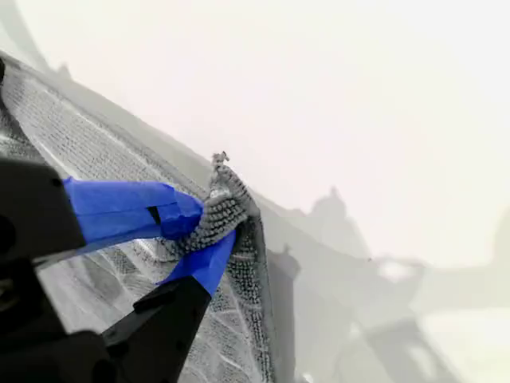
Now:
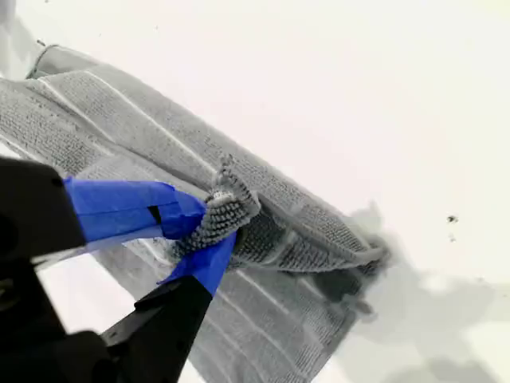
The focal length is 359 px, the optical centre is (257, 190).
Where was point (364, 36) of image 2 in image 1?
out of view
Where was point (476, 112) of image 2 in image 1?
out of view
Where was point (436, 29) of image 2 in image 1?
out of view
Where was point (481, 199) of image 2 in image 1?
out of view
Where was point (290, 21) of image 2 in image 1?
out of view
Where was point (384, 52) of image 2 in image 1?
out of view
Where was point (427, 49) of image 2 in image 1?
out of view
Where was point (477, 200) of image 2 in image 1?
out of view
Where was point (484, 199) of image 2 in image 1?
out of view
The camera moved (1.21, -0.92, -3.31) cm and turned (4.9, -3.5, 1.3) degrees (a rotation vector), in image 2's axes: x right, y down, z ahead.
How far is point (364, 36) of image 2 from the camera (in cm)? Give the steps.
Same point in image 1: out of view, so can't triangulate
Depth by eye ~ 17.6 cm
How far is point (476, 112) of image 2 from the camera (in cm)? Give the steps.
Same point in image 1: out of view, so can't triangulate
Depth by eye ~ 15.7 cm
